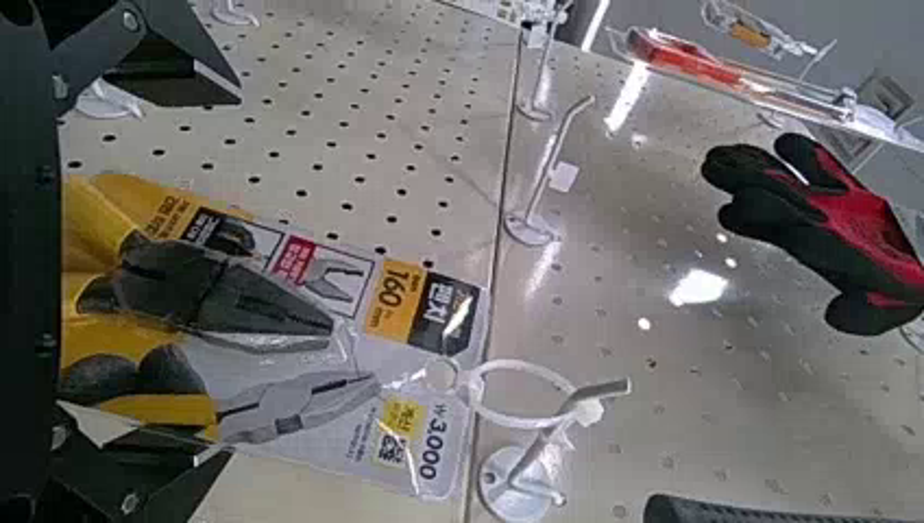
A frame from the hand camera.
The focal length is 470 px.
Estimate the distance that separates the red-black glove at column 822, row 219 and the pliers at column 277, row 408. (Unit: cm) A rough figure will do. 30
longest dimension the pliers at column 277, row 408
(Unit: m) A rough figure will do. 0.04
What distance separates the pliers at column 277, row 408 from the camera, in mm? 124
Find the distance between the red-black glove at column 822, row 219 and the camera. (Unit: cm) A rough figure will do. 27
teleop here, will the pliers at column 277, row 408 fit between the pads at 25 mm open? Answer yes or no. Yes
